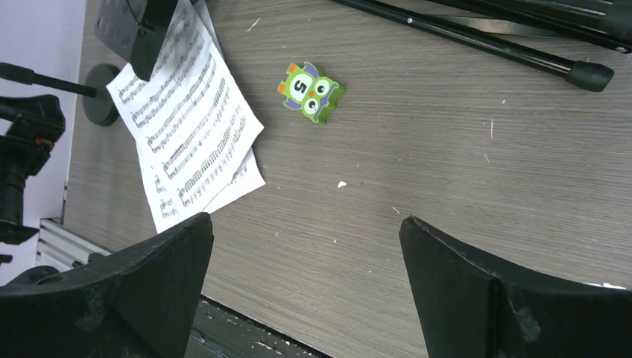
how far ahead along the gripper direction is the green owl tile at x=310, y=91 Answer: 221 millimetres
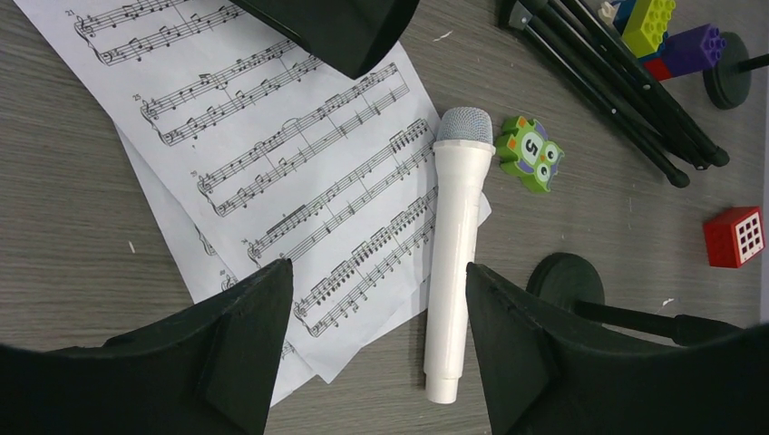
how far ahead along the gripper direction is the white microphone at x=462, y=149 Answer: 147 millimetres
